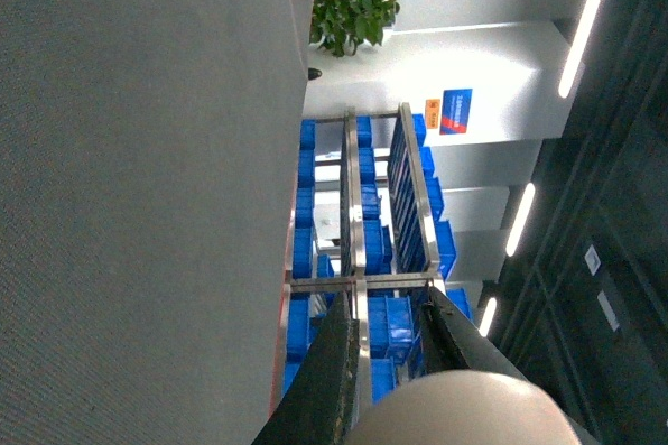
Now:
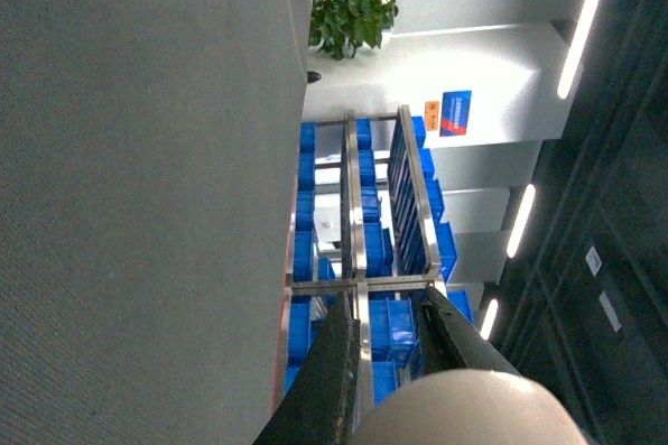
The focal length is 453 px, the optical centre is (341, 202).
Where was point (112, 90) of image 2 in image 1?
[113, 84]
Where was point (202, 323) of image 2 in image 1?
[201, 319]
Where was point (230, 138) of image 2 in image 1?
[230, 134]
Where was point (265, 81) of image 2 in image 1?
[265, 77]
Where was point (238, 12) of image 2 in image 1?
[239, 8]
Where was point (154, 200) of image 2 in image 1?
[154, 195]
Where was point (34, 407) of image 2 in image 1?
[33, 402]
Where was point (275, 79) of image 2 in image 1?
[276, 75]
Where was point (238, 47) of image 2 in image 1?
[239, 43]
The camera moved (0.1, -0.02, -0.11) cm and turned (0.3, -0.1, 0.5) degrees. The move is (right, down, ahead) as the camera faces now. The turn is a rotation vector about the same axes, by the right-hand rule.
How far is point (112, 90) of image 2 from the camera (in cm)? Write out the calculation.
Match in image 1: (113, 84)
Lens distortion: small
With the camera's turn undone = (113, 84) rotated by (-0.3, 0.1, -0.5) degrees = (113, 89)
Disparity in x = 113 − 112 = 1 px, too small to triangulate
Depth ≈ 29.4 cm
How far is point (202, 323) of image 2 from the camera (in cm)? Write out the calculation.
Match in image 1: (201, 319)
Lens distortion: small
With the camera's turn undone = (201, 319) rotated by (-0.3, 0.1, -0.5) degrees = (203, 323)
Disparity in x = 203 − 202 = 1 px, too small to triangulate
Depth ≈ 44.0 cm
